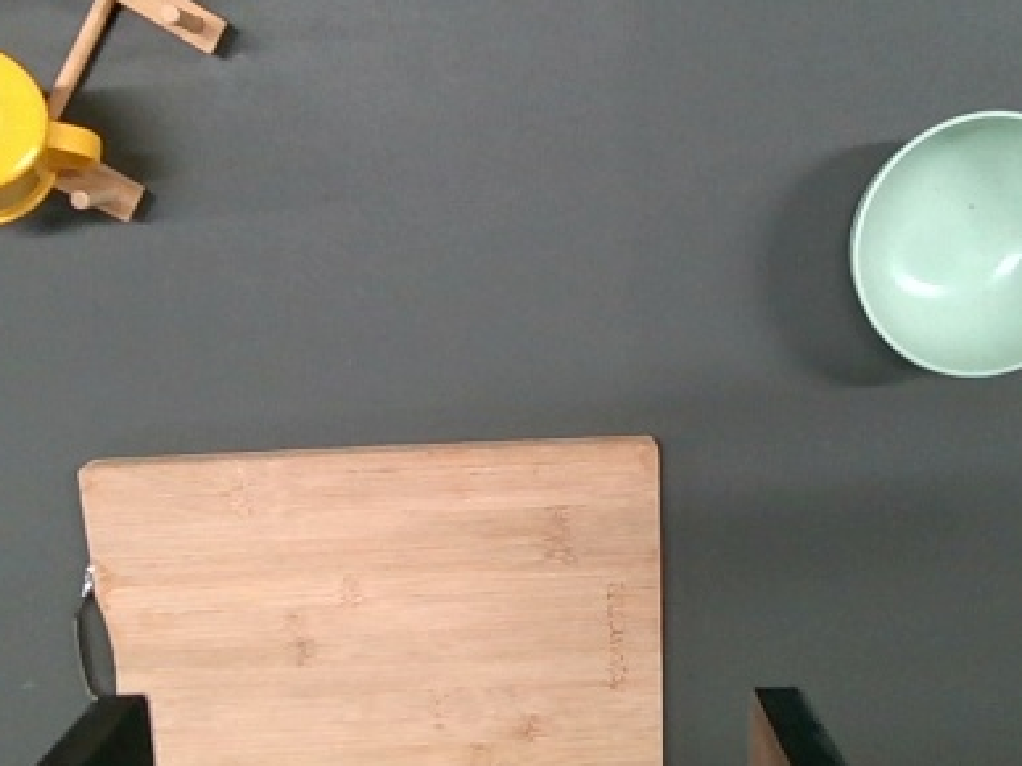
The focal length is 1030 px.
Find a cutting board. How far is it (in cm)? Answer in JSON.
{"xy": [363, 635], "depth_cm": 60.1}
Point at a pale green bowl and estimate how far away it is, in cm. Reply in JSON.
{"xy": [983, 228], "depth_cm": 55.2}
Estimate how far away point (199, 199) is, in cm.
56.0
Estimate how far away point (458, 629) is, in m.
0.600
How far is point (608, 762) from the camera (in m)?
0.621
